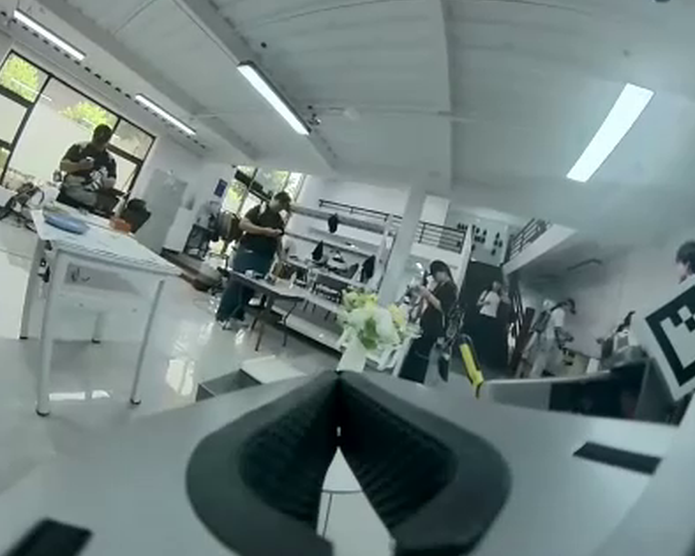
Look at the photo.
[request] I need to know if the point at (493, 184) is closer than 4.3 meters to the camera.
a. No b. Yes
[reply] b
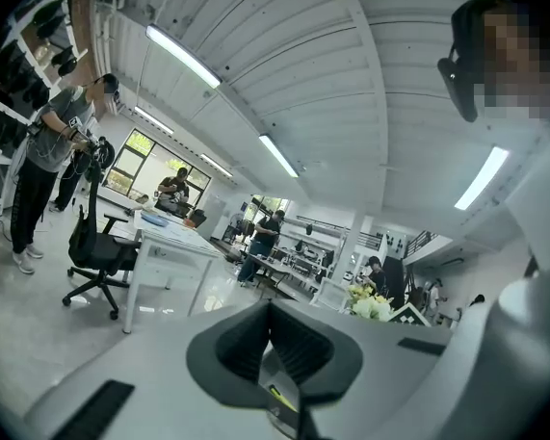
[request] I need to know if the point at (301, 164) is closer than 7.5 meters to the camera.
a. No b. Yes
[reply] b
